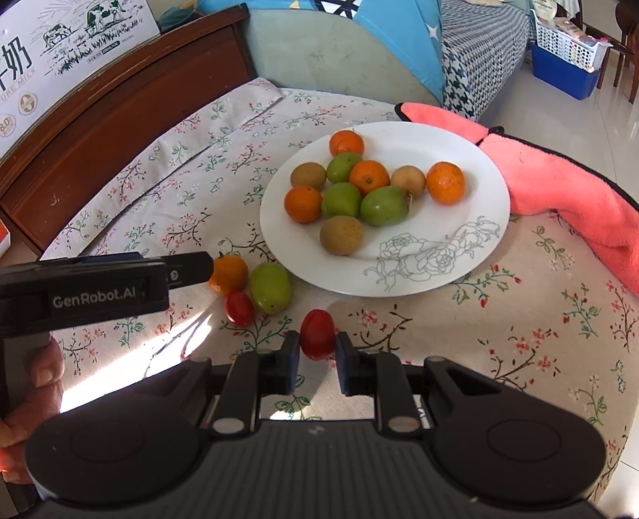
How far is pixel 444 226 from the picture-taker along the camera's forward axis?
202 mm

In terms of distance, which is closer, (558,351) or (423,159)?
(558,351)

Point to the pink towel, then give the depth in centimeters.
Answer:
(560, 187), 16.6 centimeters

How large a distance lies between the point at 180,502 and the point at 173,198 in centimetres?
33.8

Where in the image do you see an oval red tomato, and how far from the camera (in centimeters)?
(318, 333), 13.4 centimeters

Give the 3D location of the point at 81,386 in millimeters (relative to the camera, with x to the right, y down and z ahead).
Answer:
(-217, 110, 197)

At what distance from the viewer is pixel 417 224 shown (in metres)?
0.210

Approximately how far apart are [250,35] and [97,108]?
280 mm

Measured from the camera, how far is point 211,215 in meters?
0.275

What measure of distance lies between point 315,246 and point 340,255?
0.022m

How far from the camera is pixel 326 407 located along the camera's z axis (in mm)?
159

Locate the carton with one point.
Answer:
[60,47]

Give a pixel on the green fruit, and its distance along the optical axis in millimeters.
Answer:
[271, 287], 187 millimeters

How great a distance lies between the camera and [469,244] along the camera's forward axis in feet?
0.585

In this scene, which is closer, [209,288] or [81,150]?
[209,288]

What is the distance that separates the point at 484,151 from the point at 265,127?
11.07 inches

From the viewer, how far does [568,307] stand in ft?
0.505

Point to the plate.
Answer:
[471,160]

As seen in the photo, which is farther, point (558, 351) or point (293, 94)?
point (293, 94)

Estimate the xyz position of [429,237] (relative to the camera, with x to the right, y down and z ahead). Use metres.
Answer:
(0.082, -0.023, 0.200)

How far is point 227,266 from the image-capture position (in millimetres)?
205

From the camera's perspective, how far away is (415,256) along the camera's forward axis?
7.46 inches
